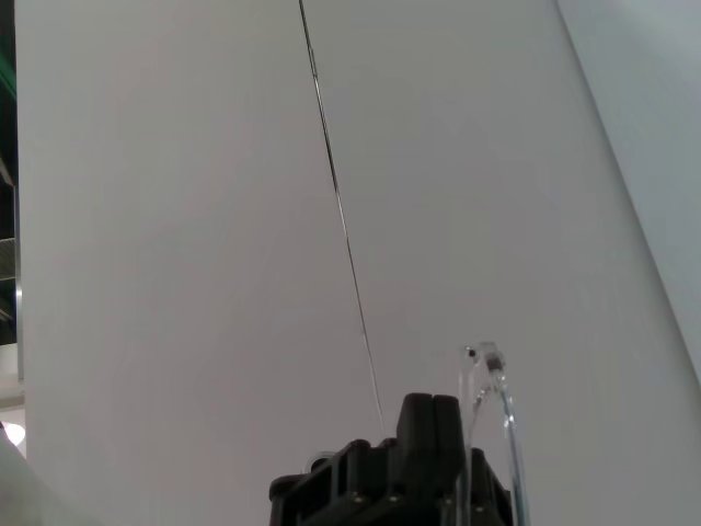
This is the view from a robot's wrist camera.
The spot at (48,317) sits 28.0 in from the camera.
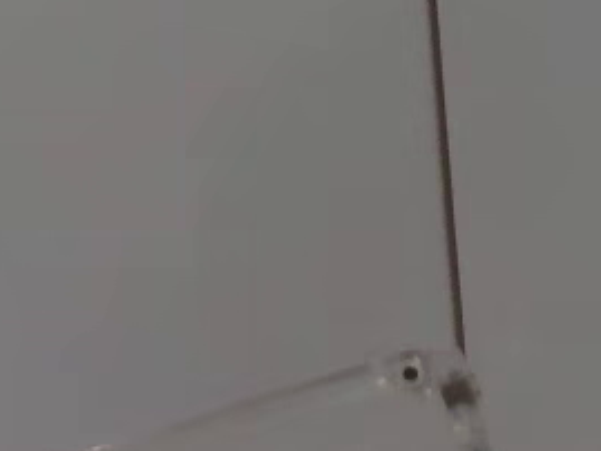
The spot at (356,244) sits 22.8 in from the camera.
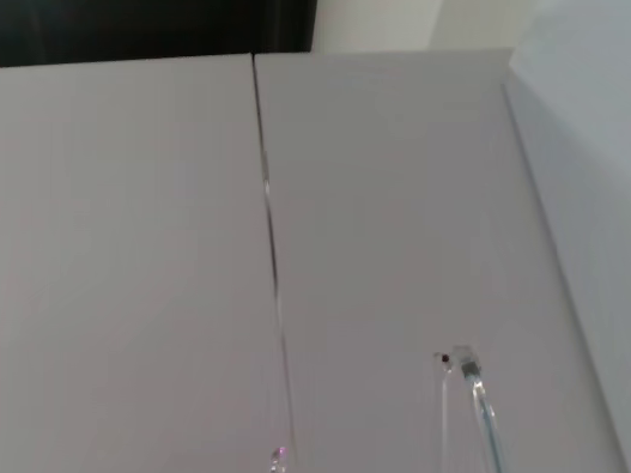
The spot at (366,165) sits 34.0 in from the camera.
